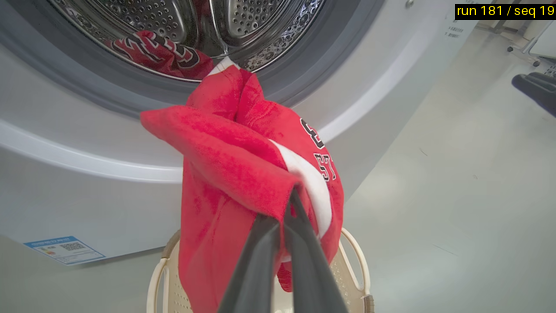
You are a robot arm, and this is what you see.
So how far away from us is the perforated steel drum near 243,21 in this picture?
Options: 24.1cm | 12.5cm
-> 24.1cm
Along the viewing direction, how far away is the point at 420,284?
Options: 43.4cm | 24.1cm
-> 43.4cm
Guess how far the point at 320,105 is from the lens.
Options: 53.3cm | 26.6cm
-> 26.6cm
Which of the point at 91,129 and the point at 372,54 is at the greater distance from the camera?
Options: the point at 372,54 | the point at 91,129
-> the point at 372,54
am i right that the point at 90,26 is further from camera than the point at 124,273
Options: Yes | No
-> No
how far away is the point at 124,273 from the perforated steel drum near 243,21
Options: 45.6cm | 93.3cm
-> 45.6cm
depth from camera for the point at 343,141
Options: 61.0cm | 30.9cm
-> 30.9cm
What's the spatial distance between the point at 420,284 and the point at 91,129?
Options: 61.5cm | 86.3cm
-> 61.5cm
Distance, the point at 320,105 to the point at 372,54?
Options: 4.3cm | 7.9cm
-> 7.9cm
